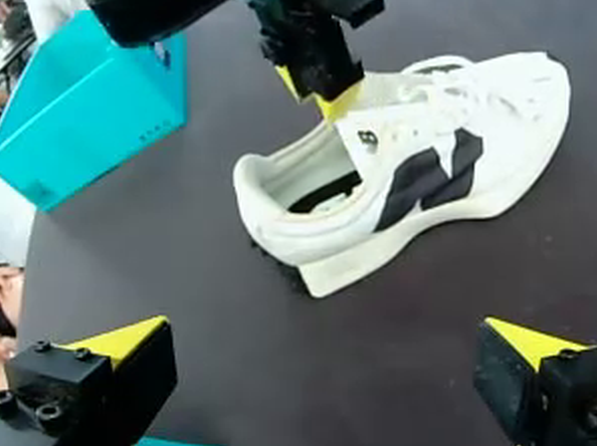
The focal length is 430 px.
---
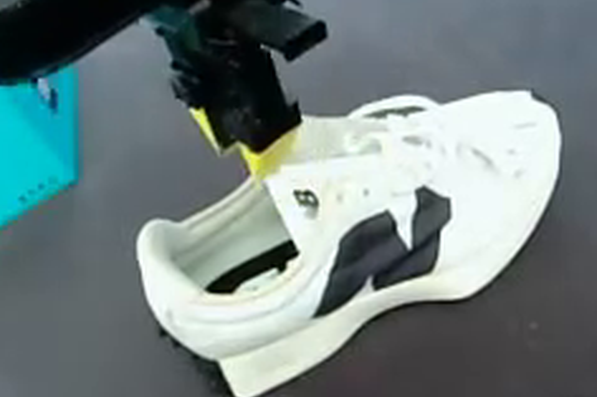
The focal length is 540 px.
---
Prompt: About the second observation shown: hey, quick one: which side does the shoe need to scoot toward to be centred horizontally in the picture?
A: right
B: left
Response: B

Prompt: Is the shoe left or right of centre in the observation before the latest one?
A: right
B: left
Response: A

